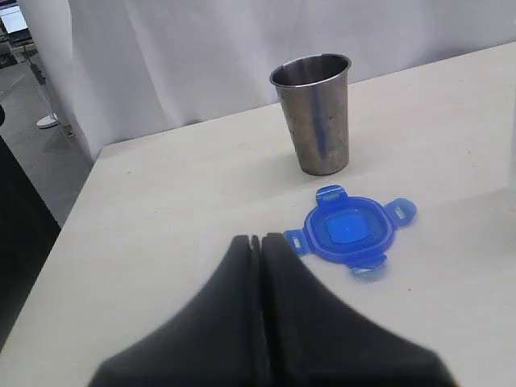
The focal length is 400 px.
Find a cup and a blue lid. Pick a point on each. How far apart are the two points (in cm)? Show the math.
Cup: at (310, 104), depth ≈ 41.3 cm
Blue lid: at (348, 230), depth ≈ 38.0 cm
Offset across the image ≈ 13.0 cm
Depth offset = 41.3 − 38.0 = 3.3 cm
Total distance = √(offset across the image² + depth offset²) = √(13.0² + 3.3²) = 13.4 cm
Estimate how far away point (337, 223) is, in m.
0.391
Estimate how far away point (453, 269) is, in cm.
32.0
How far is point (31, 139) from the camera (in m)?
2.442
